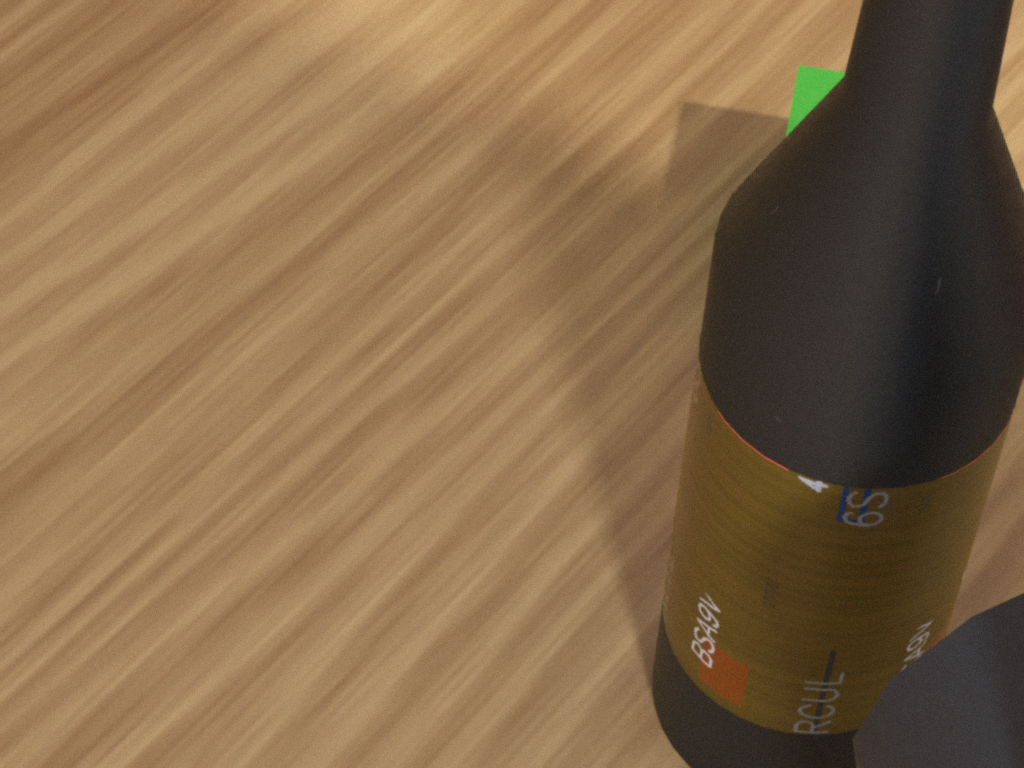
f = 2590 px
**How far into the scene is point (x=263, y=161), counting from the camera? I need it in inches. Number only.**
34

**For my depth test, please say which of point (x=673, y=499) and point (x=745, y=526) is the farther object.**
point (x=673, y=499)

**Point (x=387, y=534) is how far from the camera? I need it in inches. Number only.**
30

